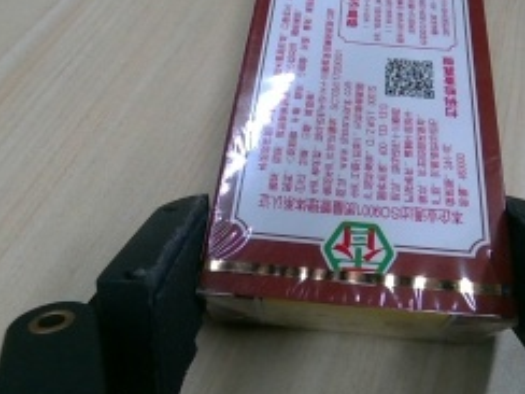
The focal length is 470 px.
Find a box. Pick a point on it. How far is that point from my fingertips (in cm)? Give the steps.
Where the fingertips would meet: at (349, 229), depth: about 11.4 cm
Box: at (358, 246), depth: about 8.0 cm
Ahead = object depth - fingertip depth = 8.0 - 11.4 = -3.4 cm
Right of the fingertips: about -0.1 cm
Down from the fingertips: about 0.1 cm
Straight-line distance = sqrt(ahead^2 + right^2 + down^2) = sqrt((-3.4)^2 + (-0.1)^2 + 0.1^2) = 3.4 cm
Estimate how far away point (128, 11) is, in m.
0.150
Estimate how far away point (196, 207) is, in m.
0.085
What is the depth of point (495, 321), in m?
0.077
